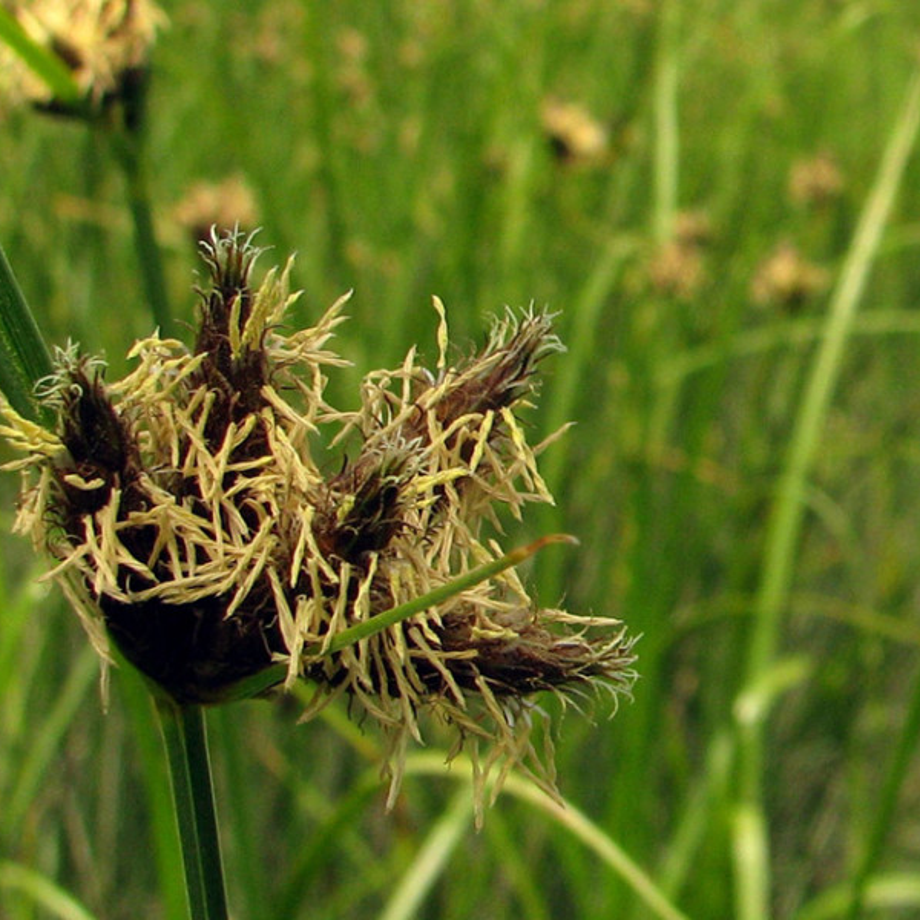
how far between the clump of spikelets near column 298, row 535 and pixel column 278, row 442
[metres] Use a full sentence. A string stretched from the clump of spikelets near column 298, row 535 to pixel column 278, row 442 would measure 0.006 metres.
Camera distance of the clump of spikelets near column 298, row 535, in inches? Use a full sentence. The clump of spikelets near column 298, row 535 has a depth from the camera of 4.4 inches.
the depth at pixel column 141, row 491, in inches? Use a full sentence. In camera coordinates, pixel column 141, row 491 has a depth of 4.4 inches.
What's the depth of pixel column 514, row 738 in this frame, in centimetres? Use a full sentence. Pixel column 514, row 738 lies at roughly 11.5 centimetres from the camera.
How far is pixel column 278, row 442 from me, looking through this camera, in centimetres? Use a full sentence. In this image, the depth of pixel column 278, row 442 is roughly 11.4 centimetres.
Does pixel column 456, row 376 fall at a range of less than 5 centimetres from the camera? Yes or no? No
